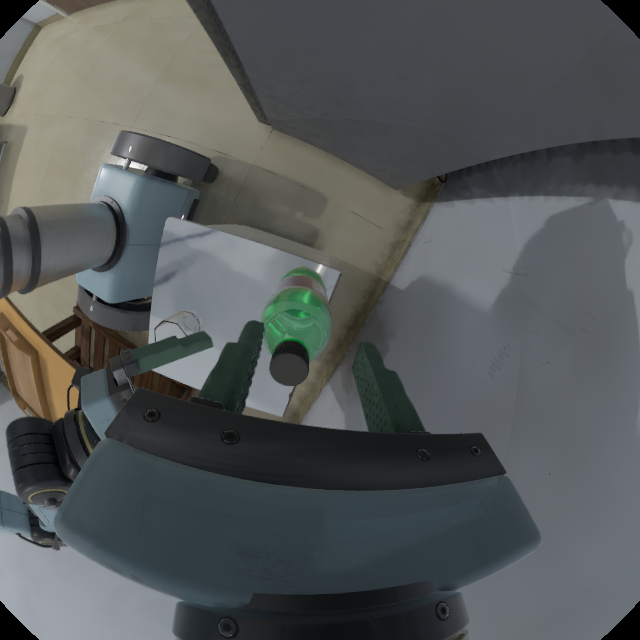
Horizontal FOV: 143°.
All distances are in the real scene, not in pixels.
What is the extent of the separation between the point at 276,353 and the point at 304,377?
0.093ft

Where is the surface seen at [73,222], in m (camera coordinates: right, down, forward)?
(-0.474, -0.187, 0.304)

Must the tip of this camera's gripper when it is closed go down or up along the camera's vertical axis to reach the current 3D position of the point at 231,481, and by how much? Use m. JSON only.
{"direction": "down", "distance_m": 0.017}

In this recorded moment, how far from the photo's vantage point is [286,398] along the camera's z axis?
21.40 inches

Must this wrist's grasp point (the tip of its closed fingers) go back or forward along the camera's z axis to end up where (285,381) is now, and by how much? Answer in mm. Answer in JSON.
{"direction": "forward", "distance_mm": 43}

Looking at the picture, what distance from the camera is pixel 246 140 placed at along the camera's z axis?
2.309 feet

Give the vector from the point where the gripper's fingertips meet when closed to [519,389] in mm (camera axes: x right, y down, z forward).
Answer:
(255, 71, 93)

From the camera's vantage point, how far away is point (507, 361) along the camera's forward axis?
28.2cm

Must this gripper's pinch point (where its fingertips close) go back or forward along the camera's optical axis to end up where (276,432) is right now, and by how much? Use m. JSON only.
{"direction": "back", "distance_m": 0.093}

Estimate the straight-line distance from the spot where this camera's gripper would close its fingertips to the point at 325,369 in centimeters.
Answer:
87.9

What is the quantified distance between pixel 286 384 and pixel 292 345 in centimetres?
3.1

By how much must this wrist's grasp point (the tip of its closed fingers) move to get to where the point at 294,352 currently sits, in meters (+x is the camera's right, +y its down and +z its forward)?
(-0.013, 0.009, 0.037)

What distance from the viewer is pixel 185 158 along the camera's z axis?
470 mm

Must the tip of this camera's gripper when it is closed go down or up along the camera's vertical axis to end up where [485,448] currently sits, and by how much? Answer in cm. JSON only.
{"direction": "down", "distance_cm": 2.6}

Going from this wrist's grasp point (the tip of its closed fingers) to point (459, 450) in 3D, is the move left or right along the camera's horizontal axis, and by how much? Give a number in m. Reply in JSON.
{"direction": "right", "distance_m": 0.048}

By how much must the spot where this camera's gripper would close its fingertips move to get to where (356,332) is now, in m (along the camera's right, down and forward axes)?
(0.131, 0.027, 0.720)

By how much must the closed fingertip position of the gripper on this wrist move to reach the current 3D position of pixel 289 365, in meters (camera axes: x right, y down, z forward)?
(-0.017, 0.019, 0.038)

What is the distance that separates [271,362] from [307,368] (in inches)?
1.08

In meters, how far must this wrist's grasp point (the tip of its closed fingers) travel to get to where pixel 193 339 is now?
0.121

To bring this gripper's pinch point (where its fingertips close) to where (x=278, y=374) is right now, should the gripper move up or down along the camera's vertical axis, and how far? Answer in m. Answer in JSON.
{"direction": "down", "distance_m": 0.026}
